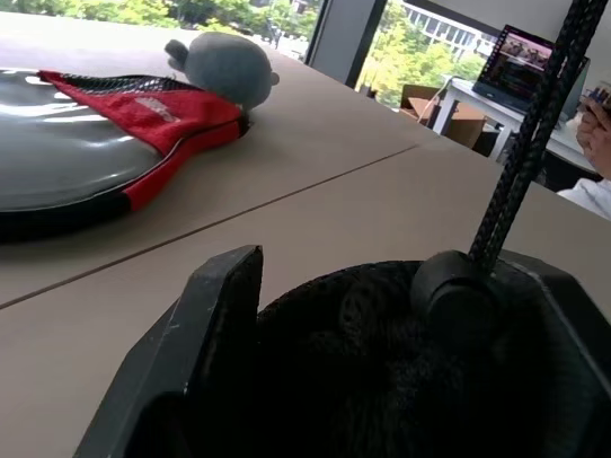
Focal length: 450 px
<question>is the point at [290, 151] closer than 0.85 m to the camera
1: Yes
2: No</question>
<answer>1</answer>
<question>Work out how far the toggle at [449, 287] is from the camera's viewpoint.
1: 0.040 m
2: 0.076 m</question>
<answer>2</answer>
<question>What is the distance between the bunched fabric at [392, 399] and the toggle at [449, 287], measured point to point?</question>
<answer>0.022 m.</answer>
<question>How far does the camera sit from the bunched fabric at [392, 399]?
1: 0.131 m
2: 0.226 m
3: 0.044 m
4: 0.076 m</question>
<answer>4</answer>
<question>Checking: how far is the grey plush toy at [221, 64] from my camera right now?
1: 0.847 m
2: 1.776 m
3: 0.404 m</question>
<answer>3</answer>
